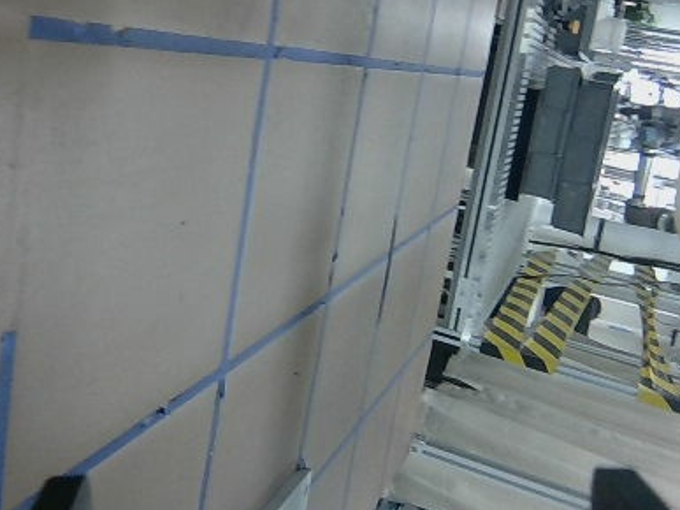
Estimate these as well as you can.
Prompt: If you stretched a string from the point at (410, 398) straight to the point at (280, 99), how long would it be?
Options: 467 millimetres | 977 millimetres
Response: 977 millimetres

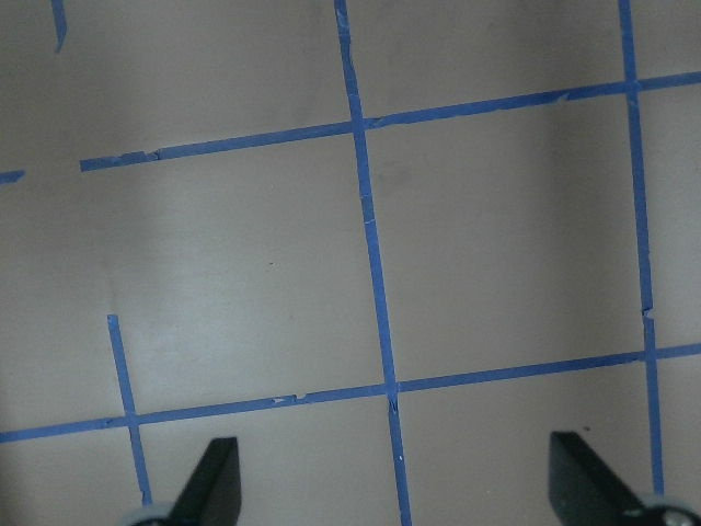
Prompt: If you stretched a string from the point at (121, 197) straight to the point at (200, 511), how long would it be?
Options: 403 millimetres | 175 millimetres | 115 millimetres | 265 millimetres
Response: 403 millimetres

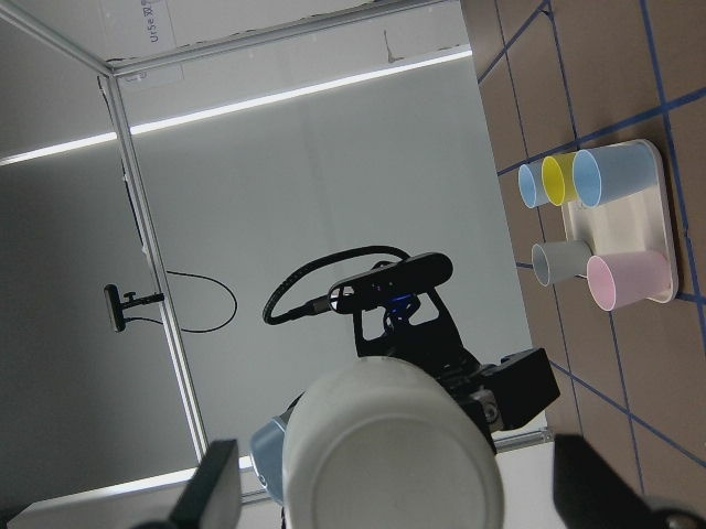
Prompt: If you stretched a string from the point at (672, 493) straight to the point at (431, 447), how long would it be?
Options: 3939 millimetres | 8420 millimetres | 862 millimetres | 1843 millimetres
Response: 862 millimetres

